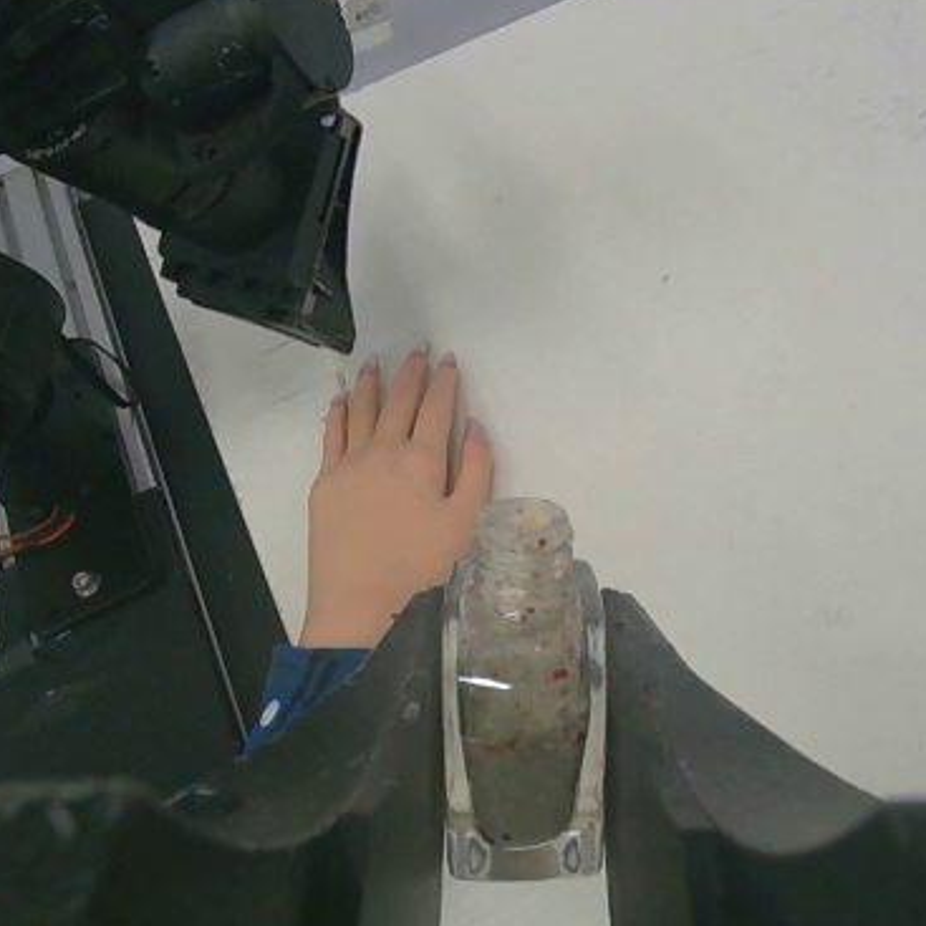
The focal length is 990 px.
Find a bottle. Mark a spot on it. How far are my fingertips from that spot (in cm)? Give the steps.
Where the fingertips would meet: pixel (528, 618), depth ≈ 14.9 cm
Bottle: pixel (526, 667), depth ≈ 11.8 cm
Forward = object depth − fingertip depth = 11.8 − 14.9 = -3.1 cm
Right of the fingertips ≈ 0.0 cm
Down from the fingertips ≈ 0.2 cm
Total distance = √(forward² + right² + down²) = √((-3.1)² + 0.0² + 0.2²) = 3.1 cm
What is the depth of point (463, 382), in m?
0.556
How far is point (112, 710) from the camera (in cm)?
47.3
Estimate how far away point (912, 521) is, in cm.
46.8
